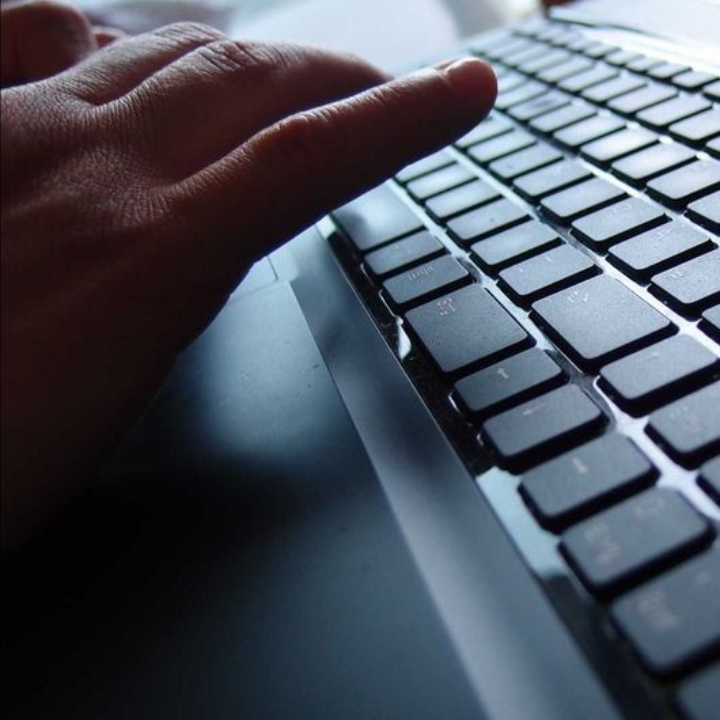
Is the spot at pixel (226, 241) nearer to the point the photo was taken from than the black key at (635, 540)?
No.
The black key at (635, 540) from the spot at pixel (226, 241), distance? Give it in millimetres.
76 millimetres.
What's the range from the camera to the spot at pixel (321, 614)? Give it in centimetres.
13.4 centimetres.
